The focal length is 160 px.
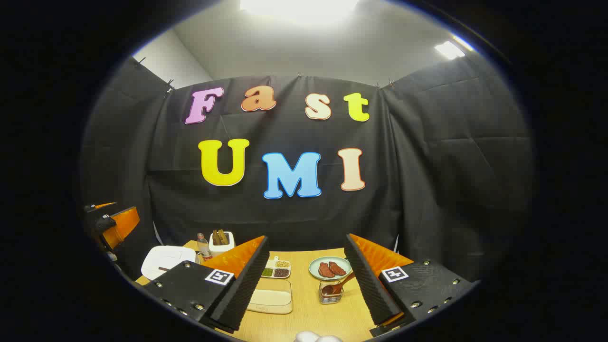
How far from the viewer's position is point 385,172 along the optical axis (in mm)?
1002

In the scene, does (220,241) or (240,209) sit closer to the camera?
(220,241)

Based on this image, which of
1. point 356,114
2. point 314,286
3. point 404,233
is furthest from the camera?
point 356,114

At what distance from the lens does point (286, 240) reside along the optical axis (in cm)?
87.7

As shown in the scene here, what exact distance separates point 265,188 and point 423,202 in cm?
100.4

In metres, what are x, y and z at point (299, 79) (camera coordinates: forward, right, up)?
(1.006, -0.039, 0.862)

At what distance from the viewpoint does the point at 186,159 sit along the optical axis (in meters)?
0.759

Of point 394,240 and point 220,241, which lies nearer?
point 220,241

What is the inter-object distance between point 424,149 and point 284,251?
1.201 meters

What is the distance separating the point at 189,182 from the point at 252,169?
44.2 centimetres

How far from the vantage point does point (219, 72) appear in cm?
178.7

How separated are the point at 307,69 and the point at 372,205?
2.357m

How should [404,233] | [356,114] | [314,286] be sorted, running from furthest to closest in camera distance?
[356,114], [404,233], [314,286]

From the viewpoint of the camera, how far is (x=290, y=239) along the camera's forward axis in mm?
882

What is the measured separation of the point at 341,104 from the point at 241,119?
74.4 centimetres

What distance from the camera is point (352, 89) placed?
1.093 m

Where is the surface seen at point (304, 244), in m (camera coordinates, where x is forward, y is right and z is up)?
(0.891, 0.000, -0.512)

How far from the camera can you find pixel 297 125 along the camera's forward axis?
94.7 centimetres

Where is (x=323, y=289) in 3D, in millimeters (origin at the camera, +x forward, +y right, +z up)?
(383, 64, -457)

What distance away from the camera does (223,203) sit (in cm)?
81.3

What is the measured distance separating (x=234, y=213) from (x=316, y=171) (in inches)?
22.84

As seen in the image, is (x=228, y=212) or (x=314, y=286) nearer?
(x=314, y=286)

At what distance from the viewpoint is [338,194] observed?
3.119ft
